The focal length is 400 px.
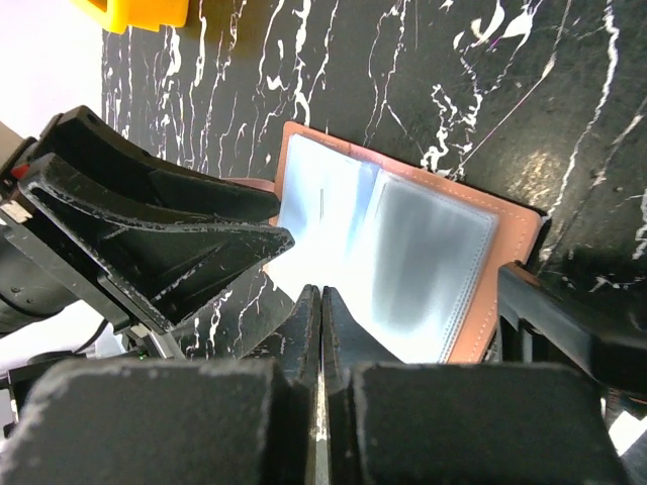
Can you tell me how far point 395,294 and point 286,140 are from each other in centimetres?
11.6

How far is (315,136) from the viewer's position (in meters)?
0.22

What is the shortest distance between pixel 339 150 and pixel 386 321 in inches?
3.65

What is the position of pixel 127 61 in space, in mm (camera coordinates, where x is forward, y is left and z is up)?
(448, 228, 213)

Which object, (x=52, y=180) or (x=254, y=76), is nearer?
(x=52, y=180)

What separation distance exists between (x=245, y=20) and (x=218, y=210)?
5.30 inches

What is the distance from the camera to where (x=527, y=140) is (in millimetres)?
144

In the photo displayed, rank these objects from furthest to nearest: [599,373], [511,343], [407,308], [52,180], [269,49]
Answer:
[269,49] > [407,308] > [52,180] > [511,343] > [599,373]

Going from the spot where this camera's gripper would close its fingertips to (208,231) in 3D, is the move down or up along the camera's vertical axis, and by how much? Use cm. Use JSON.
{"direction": "up", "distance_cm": 2.7}

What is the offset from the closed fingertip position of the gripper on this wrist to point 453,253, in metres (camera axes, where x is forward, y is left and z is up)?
(0.017, -0.055, 0.017)

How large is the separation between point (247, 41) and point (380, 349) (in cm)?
25.1

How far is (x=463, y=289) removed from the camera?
0.17m

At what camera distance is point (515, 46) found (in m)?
0.14

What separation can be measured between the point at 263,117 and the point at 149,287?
0.14m

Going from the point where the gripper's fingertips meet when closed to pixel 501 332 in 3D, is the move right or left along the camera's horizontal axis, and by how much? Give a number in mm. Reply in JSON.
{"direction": "right", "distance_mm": 57}

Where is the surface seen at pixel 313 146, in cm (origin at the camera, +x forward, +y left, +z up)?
(21.9, 0.8, 5.6)

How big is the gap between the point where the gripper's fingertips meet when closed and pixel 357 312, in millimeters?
69

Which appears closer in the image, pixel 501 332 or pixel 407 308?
pixel 501 332

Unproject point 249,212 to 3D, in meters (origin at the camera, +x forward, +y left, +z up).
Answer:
(0.246, 0.049, 0.021)

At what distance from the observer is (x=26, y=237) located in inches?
6.36

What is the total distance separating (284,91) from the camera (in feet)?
0.80

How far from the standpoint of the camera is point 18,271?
18.3 cm

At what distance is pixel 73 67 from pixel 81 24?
0.182 ft

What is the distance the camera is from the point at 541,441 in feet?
0.10

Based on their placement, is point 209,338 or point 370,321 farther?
point 209,338

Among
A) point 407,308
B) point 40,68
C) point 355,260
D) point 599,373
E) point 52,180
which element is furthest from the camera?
point 40,68

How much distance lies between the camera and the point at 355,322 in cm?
10.6
